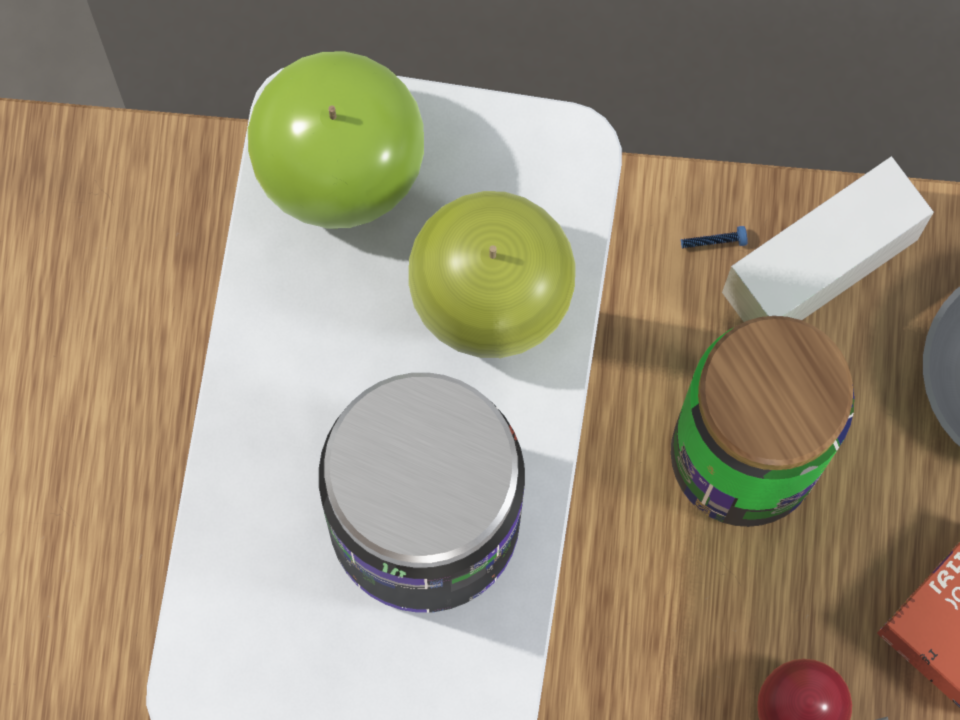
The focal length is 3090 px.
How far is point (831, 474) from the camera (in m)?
1.446
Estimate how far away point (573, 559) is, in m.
1.437
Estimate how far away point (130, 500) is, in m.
1.441
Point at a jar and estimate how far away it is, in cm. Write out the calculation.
Position in the image: (761, 420)
Opposite edges: (690, 385), (832, 456)
Apparent size = sqrt((832 - 690)^2 + (456 - 385)^2) = 159 px
Real size ≈ 6.8 cm
Distance = focal length * real size / apparent size = 3090 * 6.8 / 159 = 132.2 cm
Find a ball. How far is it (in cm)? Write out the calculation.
Position in the image: (804, 693)
Opposite edges: (760, 689), (848, 689)
Apparent size = 848 - 760 = 88 px
Real size ≈ 3.9 cm
Distance = focal length * real size / apparent size = 3090 * 3.9 / 88 = 136.9 cm
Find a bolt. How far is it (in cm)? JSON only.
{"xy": [717, 239], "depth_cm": 146.4}
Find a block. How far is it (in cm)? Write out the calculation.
Position in the image: (830, 247)
Opposite edges: (737, 313), (916, 190)
Apparent size = sqrt((916 - 737)^2 + (313 - 190)^2) = 217 px
Real size ≈ 10.1 cm
Distance = focal length * real size / apparent size = 3090 * 10.1 / 217 = 143.8 cm
